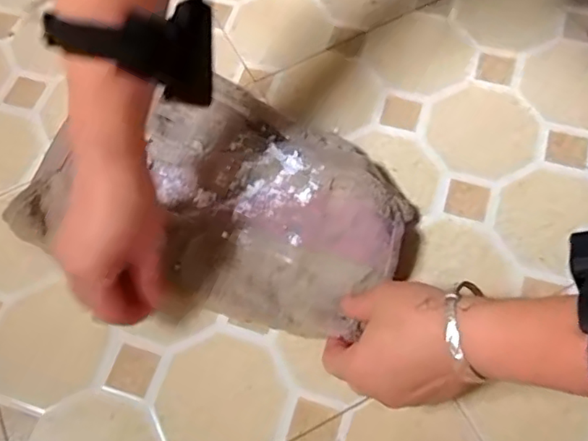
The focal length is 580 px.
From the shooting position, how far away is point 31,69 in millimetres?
557

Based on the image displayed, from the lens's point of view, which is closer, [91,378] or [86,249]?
[86,249]

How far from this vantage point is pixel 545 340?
28.9 cm

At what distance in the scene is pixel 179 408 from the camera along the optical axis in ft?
1.384

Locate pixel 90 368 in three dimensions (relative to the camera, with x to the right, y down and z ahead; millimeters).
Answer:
(-154, 112, 434)

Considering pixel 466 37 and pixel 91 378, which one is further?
pixel 466 37

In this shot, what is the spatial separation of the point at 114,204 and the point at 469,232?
0.907ft

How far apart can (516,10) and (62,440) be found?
21.44 inches

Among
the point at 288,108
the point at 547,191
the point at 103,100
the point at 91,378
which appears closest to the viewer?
the point at 103,100

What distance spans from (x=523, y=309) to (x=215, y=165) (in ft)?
0.876

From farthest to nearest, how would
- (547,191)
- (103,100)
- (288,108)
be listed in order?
1. (288,108)
2. (547,191)
3. (103,100)

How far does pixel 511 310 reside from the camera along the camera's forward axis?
0.307 meters

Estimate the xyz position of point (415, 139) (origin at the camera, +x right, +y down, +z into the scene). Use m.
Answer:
(0.106, -0.071, 0.504)

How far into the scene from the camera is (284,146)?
479 millimetres

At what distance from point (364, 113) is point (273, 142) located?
0.095 m

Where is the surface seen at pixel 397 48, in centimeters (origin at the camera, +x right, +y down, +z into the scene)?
(9.7, -16.3, 54.6)

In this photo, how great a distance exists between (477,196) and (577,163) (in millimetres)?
89

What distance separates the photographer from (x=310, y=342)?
1.426ft

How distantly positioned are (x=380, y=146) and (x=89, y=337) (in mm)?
287

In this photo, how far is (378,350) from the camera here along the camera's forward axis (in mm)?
359

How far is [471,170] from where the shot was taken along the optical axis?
49.1 centimetres

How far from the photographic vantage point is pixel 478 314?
1.042ft

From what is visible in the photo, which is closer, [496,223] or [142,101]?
[142,101]
